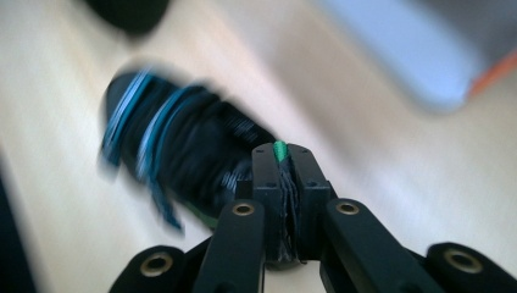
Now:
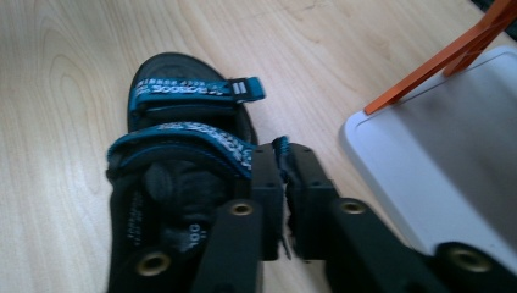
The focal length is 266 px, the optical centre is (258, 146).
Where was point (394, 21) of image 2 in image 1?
out of view
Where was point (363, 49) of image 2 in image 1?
out of view
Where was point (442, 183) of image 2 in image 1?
out of view
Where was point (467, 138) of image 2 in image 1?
out of view
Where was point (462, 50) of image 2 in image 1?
out of view
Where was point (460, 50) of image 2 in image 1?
out of view
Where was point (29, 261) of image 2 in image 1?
[66, 52]
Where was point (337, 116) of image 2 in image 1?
out of view
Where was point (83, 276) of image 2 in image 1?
[97, 56]
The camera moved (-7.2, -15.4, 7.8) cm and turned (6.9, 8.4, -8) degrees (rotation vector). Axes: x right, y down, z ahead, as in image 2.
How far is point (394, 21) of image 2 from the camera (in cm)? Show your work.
Same point in image 1: out of view, so can't triangulate
Depth ≈ 30.4 cm
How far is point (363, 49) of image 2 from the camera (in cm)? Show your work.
Same point in image 1: out of view, so can't triangulate
Depth ≈ 27.5 cm
